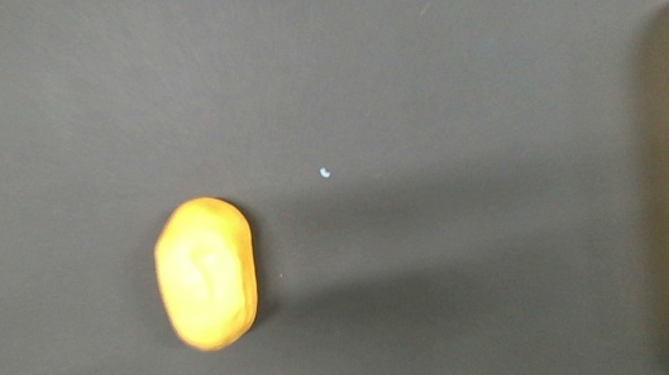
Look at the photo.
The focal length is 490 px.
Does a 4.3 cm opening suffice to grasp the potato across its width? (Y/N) N
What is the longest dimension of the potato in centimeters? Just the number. 9.0
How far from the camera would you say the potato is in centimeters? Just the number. 27.5
